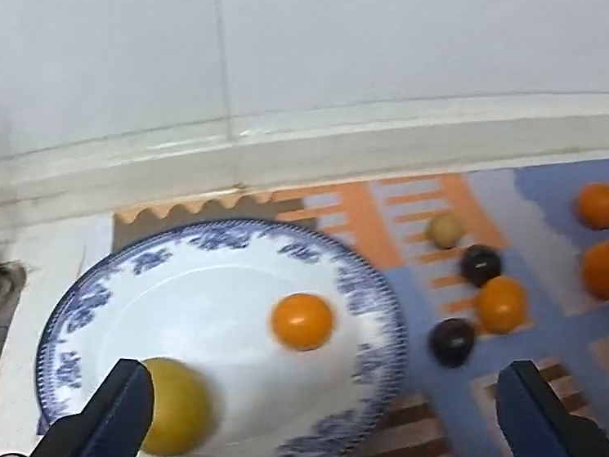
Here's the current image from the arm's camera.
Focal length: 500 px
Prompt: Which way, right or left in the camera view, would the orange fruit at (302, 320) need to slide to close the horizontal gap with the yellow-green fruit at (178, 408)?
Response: Left.

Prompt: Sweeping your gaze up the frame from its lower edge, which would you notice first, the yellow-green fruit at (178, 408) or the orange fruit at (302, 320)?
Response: The yellow-green fruit.

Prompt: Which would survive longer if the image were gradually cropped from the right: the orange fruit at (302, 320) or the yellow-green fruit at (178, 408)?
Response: The yellow-green fruit.

